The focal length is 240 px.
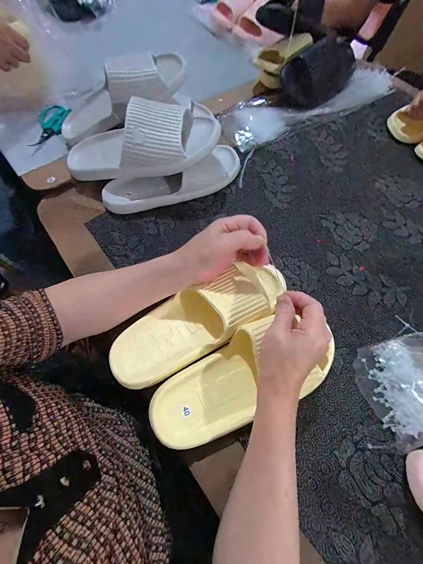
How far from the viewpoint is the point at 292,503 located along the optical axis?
237 millimetres

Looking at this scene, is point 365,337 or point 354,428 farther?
point 365,337

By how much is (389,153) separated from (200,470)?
0.70m

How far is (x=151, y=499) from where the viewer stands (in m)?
0.29

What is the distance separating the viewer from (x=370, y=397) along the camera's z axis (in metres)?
0.34

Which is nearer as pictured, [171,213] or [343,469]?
[343,469]

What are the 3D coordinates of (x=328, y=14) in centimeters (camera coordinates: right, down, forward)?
(34.1, -78.0, 70.9)

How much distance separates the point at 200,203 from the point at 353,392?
39.5 cm

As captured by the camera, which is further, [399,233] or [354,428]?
[399,233]

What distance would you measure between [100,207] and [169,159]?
158 mm

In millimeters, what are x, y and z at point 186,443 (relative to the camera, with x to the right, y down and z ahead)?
(-30, 190, 286)

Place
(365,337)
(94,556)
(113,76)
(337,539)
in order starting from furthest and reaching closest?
(113,76) > (365,337) > (337,539) > (94,556)

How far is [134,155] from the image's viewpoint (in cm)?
39.8

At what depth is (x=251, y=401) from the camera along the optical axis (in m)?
0.31

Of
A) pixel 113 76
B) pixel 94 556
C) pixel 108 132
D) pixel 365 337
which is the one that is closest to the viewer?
pixel 94 556

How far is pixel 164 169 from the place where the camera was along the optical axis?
1.345ft

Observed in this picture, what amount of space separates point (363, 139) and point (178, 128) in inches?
17.65

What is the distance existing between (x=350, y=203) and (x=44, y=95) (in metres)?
0.74

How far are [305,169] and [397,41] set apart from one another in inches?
42.25

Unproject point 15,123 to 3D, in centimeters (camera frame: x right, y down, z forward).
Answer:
(-45.2, -36.6, 56.0)

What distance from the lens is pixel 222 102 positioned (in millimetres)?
592

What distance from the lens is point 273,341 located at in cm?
26.5

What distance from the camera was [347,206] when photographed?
0.48 metres
